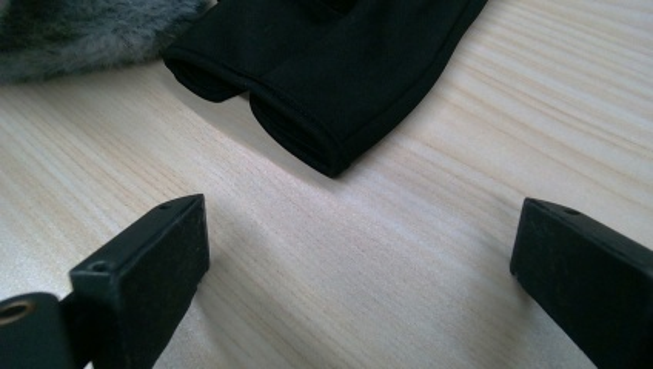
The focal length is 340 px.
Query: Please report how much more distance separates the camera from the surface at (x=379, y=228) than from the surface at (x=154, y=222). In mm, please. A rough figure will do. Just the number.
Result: 39
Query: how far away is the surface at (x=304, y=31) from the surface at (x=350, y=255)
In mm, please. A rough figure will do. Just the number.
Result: 84
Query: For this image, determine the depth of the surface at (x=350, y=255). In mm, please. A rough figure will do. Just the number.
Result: 102
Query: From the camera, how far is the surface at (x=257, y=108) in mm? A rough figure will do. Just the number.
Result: 122
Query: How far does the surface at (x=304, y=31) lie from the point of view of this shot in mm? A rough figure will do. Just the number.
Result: 125
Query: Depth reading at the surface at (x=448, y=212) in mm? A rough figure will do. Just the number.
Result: 109
